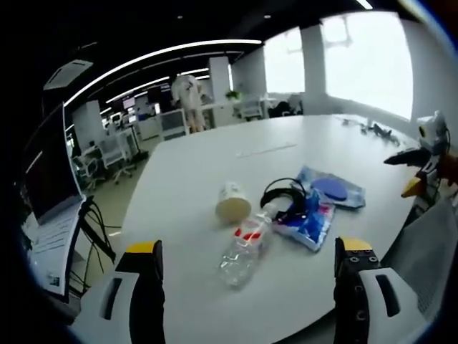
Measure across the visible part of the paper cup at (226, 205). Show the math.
True size: about 7.2 cm
Opposite edges: (215, 212), (245, 196)
Size in pixels = sqrt((245 - 215)^2 + (212 - 196)^2) = 34 px
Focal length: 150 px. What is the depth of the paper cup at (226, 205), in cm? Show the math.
Depth = focal length * true size / size in pixels = 150 * 7.2 / 34 = 31.8 cm
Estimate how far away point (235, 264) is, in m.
0.240
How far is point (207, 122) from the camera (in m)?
3.165
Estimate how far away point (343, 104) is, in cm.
203.7
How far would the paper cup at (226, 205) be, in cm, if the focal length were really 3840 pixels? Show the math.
Depth = focal length * true size / size in pixels = 3840 * 7.2 / 34 = 813.2 cm
